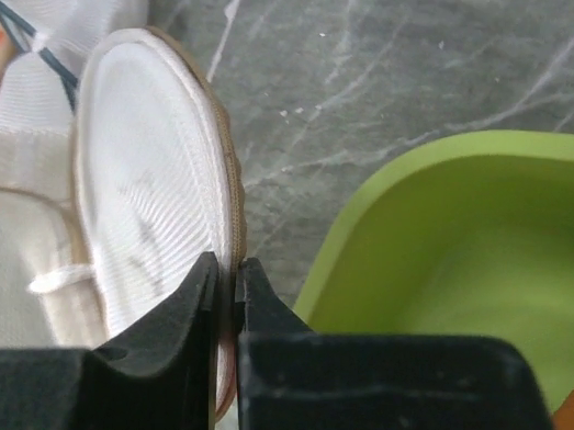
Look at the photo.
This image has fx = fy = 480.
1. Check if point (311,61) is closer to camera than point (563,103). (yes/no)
No.
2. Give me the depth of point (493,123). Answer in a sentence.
The camera is 0.237 m from point (493,123).
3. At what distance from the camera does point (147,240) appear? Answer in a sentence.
Its depth is about 0.205 m.
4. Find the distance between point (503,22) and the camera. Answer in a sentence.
The depth is 0.237 m.
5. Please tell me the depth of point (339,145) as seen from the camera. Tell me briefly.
Depth: 0.277 m.
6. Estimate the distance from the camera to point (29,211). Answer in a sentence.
I'd estimate 0.251 m.
